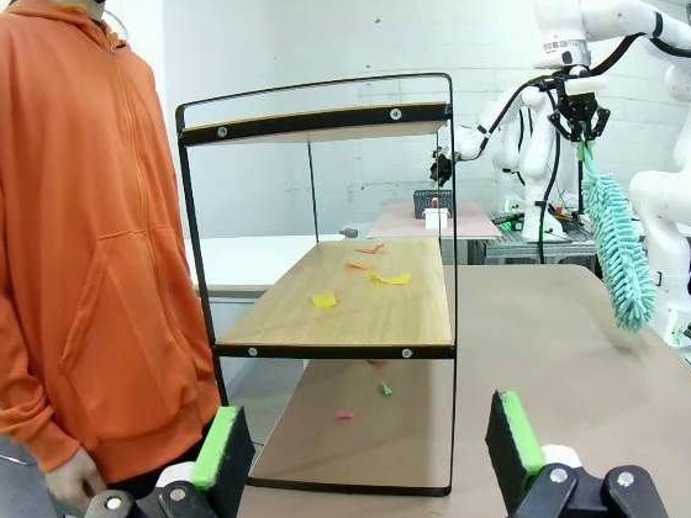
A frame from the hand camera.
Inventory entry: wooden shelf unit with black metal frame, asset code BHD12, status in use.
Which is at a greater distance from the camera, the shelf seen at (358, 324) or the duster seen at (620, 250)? duster
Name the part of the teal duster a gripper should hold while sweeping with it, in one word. Handle
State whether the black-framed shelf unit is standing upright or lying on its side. Standing upright
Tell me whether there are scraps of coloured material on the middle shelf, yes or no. Yes, there are.
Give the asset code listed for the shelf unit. The asset code listed for the shelf unit is BHD12.
